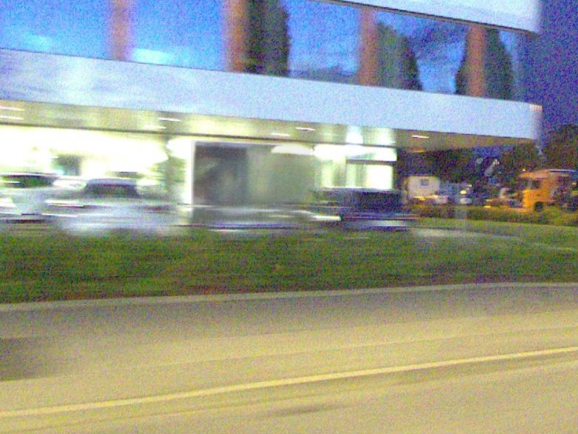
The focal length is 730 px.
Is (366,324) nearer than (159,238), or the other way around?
(366,324)

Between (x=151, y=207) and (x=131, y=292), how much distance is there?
9.97 ft

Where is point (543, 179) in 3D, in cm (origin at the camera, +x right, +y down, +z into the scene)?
(2314, -324, 6352)

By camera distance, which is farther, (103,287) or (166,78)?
(166,78)

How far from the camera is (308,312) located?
391 inches

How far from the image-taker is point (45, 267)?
11.3m

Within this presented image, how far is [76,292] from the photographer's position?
1058 centimetres

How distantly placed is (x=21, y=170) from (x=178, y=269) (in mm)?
15748

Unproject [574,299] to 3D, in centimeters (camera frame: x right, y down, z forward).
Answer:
(455, 127, 1107)

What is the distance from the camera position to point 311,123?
21.4 m

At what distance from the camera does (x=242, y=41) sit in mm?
20729

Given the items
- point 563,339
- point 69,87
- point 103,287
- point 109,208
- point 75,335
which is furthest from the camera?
point 69,87

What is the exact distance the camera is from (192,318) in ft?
31.2

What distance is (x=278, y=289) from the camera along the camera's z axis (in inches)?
449

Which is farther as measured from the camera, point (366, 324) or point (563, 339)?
point (366, 324)

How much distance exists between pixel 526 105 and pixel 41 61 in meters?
14.6

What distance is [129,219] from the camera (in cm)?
1324

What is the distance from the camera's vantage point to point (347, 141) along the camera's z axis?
27.9 m

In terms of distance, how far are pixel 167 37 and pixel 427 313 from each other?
13125 mm

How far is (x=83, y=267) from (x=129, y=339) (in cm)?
292

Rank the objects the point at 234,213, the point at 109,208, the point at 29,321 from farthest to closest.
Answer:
the point at 234,213, the point at 109,208, the point at 29,321

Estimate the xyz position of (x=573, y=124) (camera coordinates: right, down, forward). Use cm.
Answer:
(2925, -922, 7127)

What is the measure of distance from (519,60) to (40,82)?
1449 centimetres
